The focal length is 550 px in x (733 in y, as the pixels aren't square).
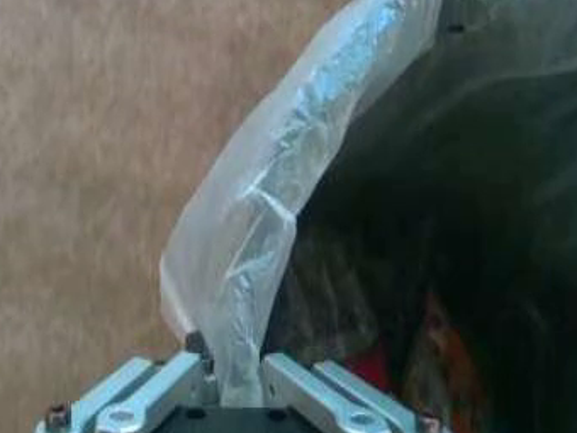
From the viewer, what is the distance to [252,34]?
0.572 meters

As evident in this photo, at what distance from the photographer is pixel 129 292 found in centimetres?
47.7

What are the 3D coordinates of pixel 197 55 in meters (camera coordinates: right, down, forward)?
(-0.093, -0.124, 0.551)

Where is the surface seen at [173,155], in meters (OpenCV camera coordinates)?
(-0.110, -0.044, 0.517)

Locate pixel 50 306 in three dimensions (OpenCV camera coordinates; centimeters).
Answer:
(-20.6, 5.9, 45.6)

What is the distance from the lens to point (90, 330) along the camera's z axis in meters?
0.461

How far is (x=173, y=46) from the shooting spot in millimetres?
547

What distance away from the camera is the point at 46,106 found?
49.9cm

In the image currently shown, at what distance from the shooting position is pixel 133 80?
20.73 inches

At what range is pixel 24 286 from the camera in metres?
0.455

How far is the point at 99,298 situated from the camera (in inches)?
18.48

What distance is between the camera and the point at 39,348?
446 millimetres

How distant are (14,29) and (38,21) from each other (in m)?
0.025
